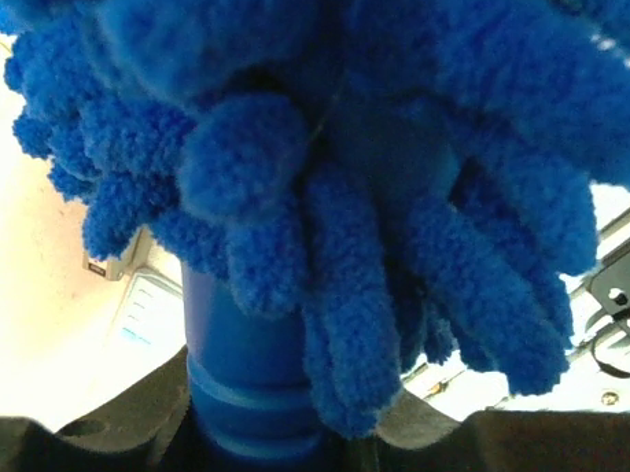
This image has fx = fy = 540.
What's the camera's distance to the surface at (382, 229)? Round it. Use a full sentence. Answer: From where the picture was taken, the surface at (382, 229) is about 3 inches away.
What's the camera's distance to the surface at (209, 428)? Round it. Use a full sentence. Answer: From where the picture was taken, the surface at (209, 428) is about 3 inches away.
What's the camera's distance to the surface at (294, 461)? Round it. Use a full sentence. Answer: From where the picture was taken, the surface at (294, 461) is about 3 inches away.
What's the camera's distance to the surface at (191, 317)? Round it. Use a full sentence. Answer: From where the picture was taken, the surface at (191, 317) is about 3 inches away.
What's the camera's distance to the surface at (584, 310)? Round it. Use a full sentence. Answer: From where the picture was taken, the surface at (584, 310) is about 12 inches away.
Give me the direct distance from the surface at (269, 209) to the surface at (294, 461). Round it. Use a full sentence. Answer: A string stretched from the surface at (269, 209) to the surface at (294, 461) would measure 2 inches.
